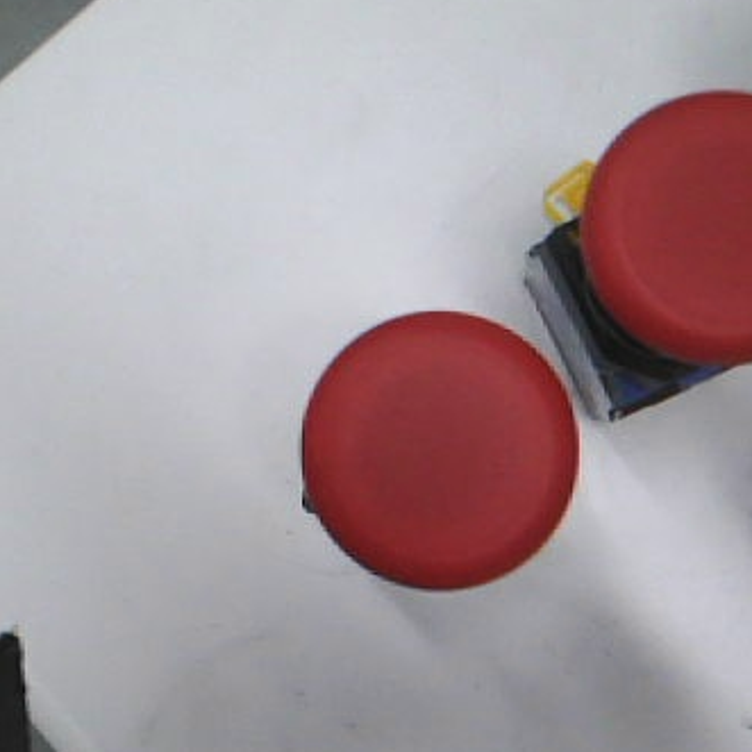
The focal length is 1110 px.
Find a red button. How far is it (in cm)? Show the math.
Location: (437, 423)
Edge pixels: (439, 312), (439, 587)
Apparent span = 587 - 312 = 275 px
Actual span ~ 3.8 cm
Distance = focal length * actual span / apparent span = 1110 * 3.8 / 275 = 15.3 cm
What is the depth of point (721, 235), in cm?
15.4
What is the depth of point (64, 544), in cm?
22.4
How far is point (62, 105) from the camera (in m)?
0.23
